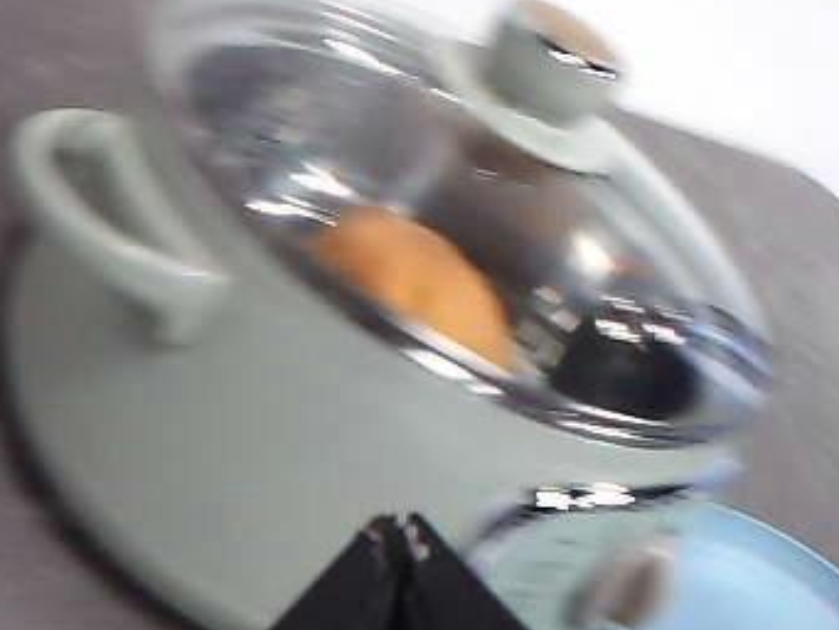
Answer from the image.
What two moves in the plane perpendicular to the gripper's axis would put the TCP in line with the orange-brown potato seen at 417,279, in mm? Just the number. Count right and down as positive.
[+7, +44]
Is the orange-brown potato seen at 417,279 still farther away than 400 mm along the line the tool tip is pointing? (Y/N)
N
